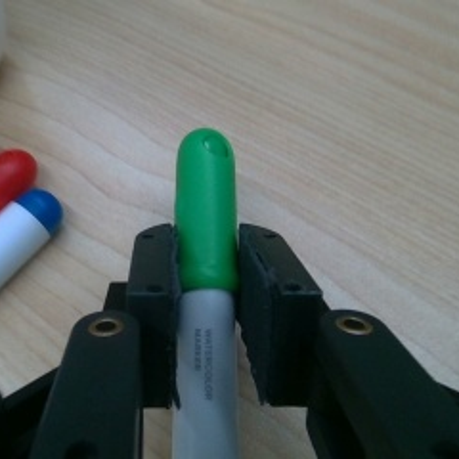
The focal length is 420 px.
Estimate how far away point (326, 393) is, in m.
0.066
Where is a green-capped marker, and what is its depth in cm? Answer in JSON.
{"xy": [207, 205], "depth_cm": 9.7}
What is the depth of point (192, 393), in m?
0.077
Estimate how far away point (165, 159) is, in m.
0.145
